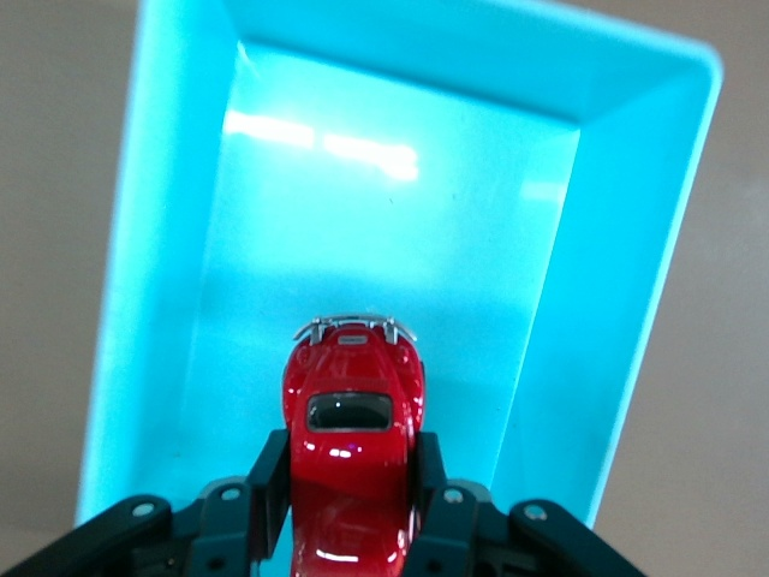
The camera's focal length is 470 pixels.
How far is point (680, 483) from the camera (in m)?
0.347
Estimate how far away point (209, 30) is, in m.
0.227
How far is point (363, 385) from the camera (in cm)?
13.8
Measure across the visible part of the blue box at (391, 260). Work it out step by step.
True size ≈ 24.6 cm
Endpoints: (110, 258), (669, 262)
Apparent size = √((669 - 110)² + (262 - 258)²) = 559 px
